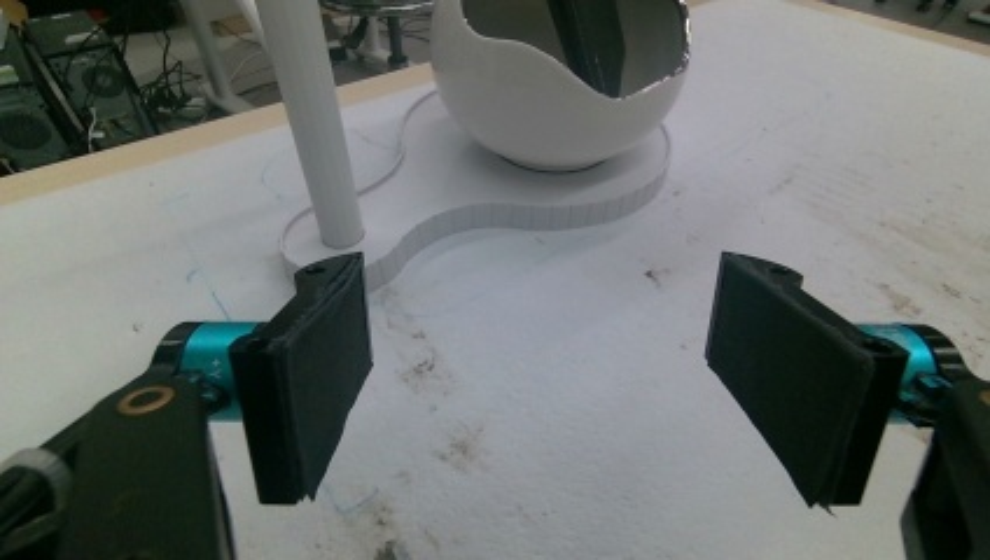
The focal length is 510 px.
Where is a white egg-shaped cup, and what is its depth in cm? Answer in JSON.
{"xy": [561, 80], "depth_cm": 21.8}
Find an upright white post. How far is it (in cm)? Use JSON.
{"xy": [309, 115], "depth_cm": 19.4}
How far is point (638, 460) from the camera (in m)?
0.178
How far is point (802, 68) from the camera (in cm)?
44.1
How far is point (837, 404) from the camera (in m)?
0.072
